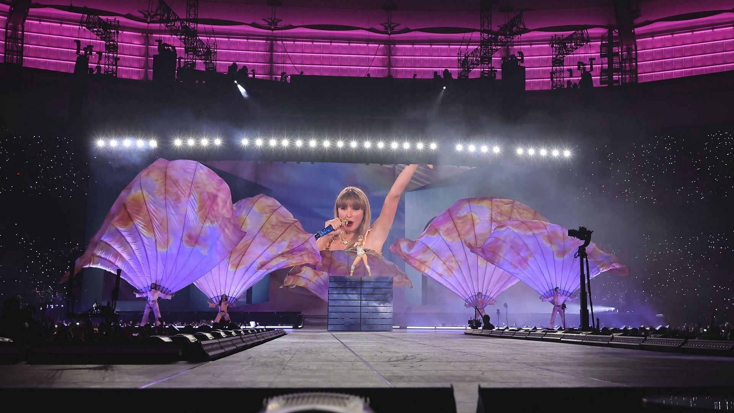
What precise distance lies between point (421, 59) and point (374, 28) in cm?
412

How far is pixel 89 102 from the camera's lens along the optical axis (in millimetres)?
31547

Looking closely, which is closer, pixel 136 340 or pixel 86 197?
pixel 136 340

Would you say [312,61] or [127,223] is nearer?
[127,223]

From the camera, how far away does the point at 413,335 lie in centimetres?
2264

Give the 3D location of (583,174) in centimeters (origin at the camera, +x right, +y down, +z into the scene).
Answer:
(1363, -201, 3628)

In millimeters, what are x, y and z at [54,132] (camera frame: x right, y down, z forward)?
(-17753, -4202, 32750)

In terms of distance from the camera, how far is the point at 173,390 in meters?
3.84

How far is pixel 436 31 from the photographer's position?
39.7 metres

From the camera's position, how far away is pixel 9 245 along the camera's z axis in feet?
107

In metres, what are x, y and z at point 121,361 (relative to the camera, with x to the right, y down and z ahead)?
(-3.58, 2.26, 8.41)

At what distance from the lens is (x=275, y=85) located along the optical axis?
32.3m

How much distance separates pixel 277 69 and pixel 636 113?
76.0 feet

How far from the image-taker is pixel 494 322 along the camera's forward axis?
1591 inches

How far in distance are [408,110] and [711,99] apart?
16395 mm

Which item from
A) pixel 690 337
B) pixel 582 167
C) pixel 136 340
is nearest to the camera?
pixel 136 340

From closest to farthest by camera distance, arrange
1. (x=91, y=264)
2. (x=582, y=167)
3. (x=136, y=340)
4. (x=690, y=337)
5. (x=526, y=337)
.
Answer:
(x=136, y=340) → (x=690, y=337) → (x=526, y=337) → (x=91, y=264) → (x=582, y=167)

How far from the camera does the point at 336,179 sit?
39219 mm

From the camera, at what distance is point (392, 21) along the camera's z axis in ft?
130

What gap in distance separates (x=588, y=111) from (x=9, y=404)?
32777 mm

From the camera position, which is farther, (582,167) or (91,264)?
(582,167)

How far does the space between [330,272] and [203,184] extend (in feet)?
38.4

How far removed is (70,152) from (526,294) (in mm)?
31290
